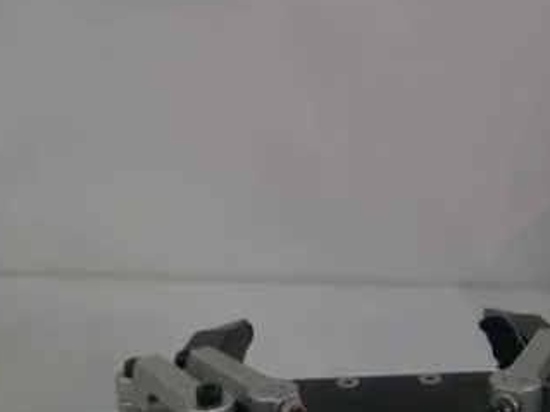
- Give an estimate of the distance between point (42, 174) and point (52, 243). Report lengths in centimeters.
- about 7.6 centimeters
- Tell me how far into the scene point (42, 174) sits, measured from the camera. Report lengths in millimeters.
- about 605 millimeters
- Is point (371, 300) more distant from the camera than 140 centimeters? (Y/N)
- N
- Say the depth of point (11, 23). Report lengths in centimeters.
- about 55.9 centimeters
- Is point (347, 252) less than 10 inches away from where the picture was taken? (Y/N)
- N
